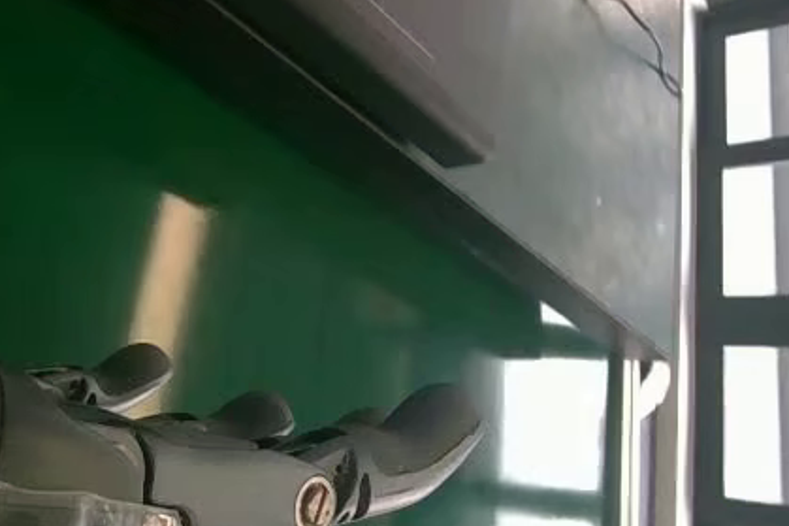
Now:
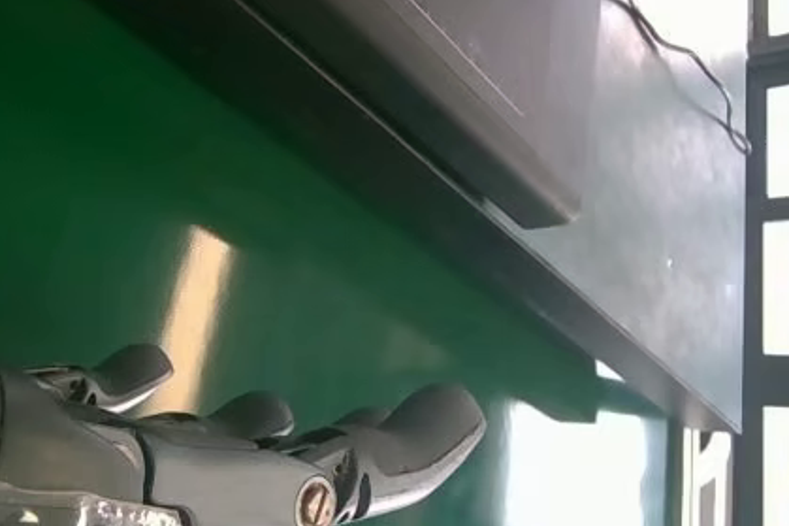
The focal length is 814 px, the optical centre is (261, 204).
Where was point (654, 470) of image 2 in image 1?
[596, 401]
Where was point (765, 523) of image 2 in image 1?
[725, 457]
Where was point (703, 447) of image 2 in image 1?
[644, 377]
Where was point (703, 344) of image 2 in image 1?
[634, 277]
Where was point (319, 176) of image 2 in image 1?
[252, 126]
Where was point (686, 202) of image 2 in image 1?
[616, 144]
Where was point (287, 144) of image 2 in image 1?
[219, 96]
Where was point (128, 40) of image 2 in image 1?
out of view
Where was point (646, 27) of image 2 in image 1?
out of view
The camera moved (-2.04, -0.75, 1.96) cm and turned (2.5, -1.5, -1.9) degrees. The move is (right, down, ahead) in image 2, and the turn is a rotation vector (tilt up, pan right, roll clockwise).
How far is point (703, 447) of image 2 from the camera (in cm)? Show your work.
Same point in image 1: (644, 377)
Lens distortion: small
With the camera's turn undone = (644, 377) rotated by (-2.5, 1.5, 1.9) degrees = (668, 430)
Parallax in x = 668 - 703 = -35 px
Pixels from centre = 668 - 261 = 407 px
Depth = (focal length * move right - pixels from centre * move ahead) / parallax = (814 * (-2.04) - 407 * 1.96) / (-35) = (-1660.56 - 797.72) / (-35) = -2458.28 / (-35) = 70.2 cm
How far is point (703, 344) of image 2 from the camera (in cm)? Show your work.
Same point in image 1: (634, 277)
Lens distortion: small
With the camera's turn undone = (634, 277) rotated by (-2.5, 1.5, 1.9) degrees = (659, 327)
Parallax in x = 659 - 703 = -44 px
Pixels from centre = 659 - 261 = 398 px
Depth = (focal length * move right - pixels from centre * move ahead) / parallax = (814 * (-2.04) - 398 * 1.96) / (-44) = (-1660.56 - 780.08) / (-44) = -2440.64 / (-44) = 55.5 cm
